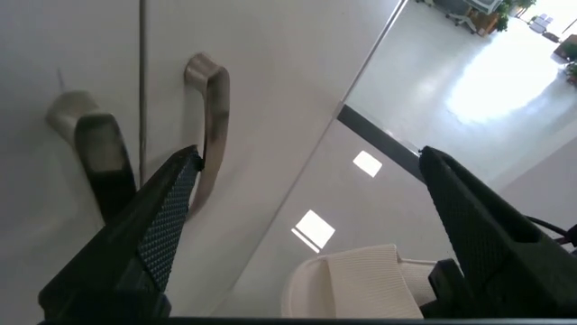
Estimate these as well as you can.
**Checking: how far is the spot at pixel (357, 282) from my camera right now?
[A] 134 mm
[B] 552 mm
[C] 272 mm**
[C] 272 mm

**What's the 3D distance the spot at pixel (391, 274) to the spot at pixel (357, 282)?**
33 mm.

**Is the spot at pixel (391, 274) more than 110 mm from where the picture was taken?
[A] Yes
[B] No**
[A] Yes

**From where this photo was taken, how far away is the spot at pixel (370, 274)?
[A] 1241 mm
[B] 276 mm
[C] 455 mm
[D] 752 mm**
[B] 276 mm

